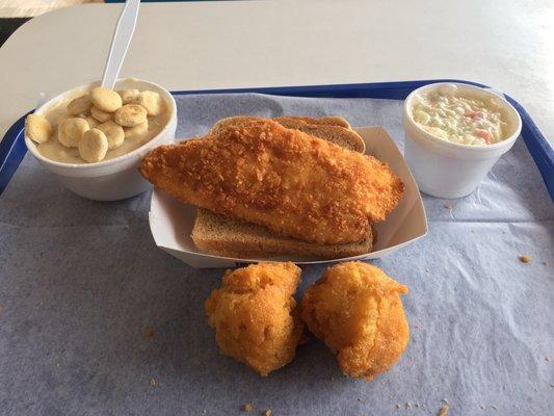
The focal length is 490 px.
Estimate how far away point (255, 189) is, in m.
0.289
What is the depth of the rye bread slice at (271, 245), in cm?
29.7
